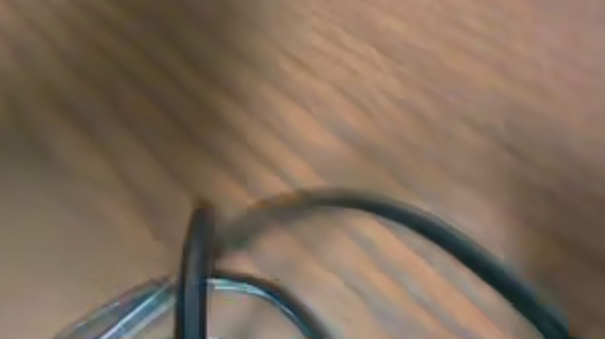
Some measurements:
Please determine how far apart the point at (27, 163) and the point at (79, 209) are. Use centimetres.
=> Roughly 3.4 centimetres.
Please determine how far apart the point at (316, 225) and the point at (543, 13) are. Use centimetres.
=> Roughly 9.4 centimetres.
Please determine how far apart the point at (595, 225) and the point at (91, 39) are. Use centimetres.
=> Roughly 18.7 centimetres.
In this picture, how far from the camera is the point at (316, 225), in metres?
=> About 0.208 metres from the camera.
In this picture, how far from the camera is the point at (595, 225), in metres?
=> Around 0.191 metres.
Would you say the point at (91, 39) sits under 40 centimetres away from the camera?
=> Yes.
